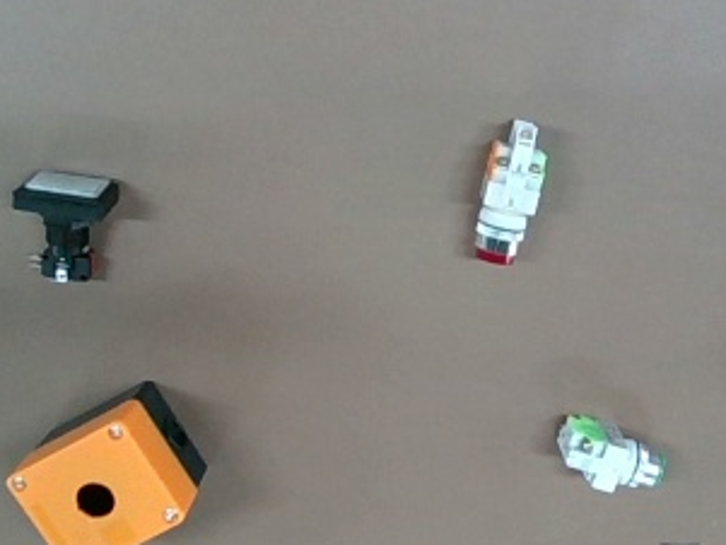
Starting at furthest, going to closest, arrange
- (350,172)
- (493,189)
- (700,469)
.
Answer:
1. (700,469)
2. (350,172)
3. (493,189)

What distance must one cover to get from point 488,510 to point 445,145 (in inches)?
9.40

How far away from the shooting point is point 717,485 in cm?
59.6

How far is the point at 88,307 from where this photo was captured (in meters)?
0.59

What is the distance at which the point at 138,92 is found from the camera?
0.55 meters

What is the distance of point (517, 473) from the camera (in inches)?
23.69

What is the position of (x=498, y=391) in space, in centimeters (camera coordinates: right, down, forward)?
(8.5, 7.4, 58.7)

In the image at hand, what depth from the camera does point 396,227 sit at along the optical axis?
56.3 cm

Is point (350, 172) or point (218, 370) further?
point (218, 370)

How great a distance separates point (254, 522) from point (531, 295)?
0.23m

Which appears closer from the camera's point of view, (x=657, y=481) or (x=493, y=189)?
(x=493, y=189)

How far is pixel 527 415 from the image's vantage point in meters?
0.59

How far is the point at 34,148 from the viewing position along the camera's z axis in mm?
563

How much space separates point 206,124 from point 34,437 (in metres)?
0.23

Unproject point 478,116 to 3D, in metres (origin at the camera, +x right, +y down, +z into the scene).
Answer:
(0.068, -0.092, 0.542)

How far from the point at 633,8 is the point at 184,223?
0.960 ft

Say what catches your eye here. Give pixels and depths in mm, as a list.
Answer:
- red button (505,191): 519 mm

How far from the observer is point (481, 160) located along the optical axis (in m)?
0.55
